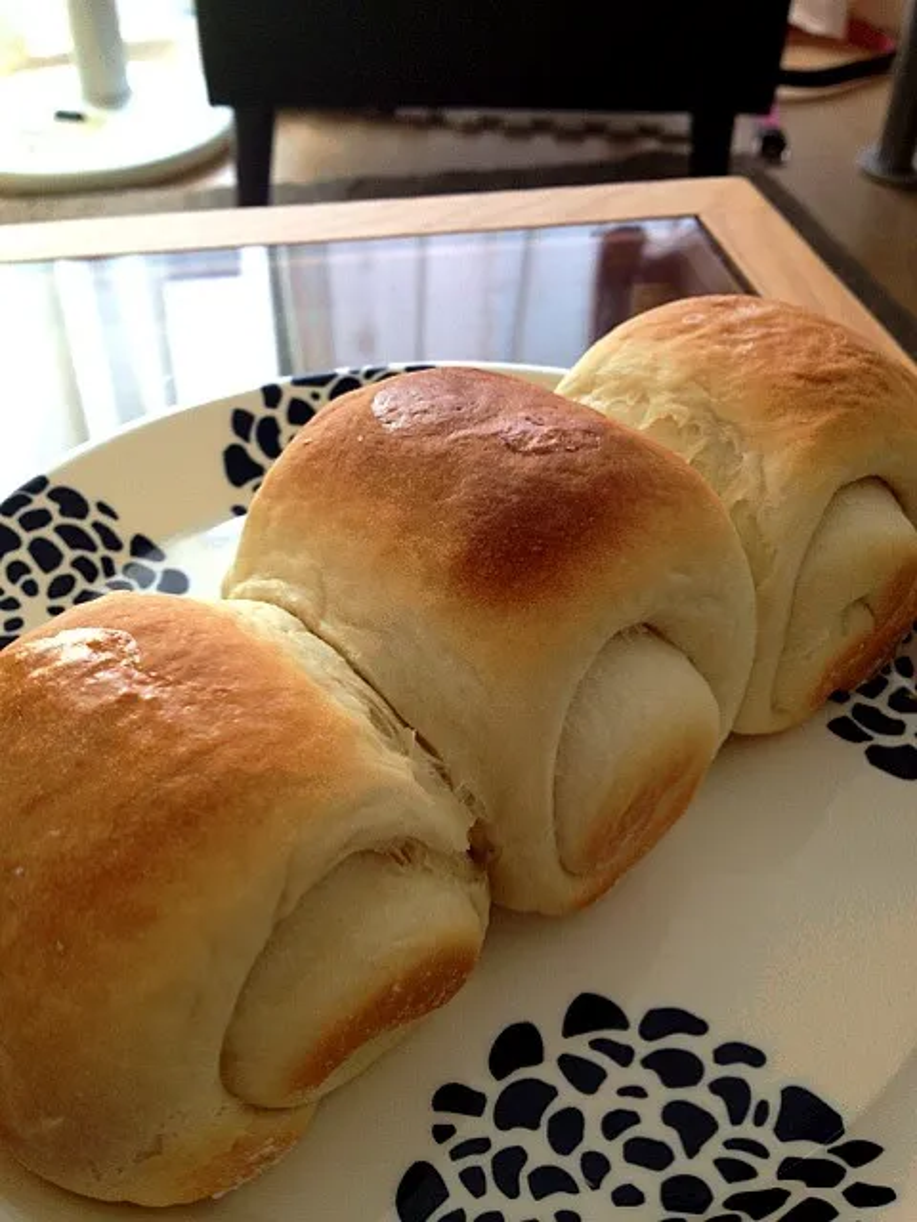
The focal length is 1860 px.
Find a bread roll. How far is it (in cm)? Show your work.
Location: (518, 610)
Edges: (339, 400), (682, 808)
Size in pixels = √((682 - 339)² + (808 - 400)²) = 533 px
Real size ≈ 8.5 cm
Depth = focal length · real size / size in pixels = 1860 · 8.5 / 533 = 29.7 cm
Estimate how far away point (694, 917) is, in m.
0.32
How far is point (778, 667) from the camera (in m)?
0.34
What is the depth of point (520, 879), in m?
0.30
